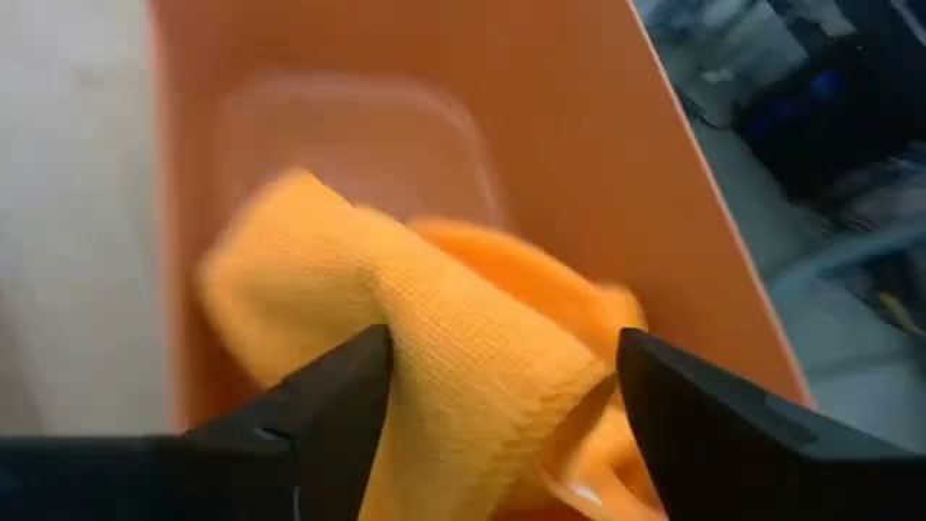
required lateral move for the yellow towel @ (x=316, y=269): left
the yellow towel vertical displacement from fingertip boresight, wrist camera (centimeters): up 1.1
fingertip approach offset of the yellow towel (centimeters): 1.7
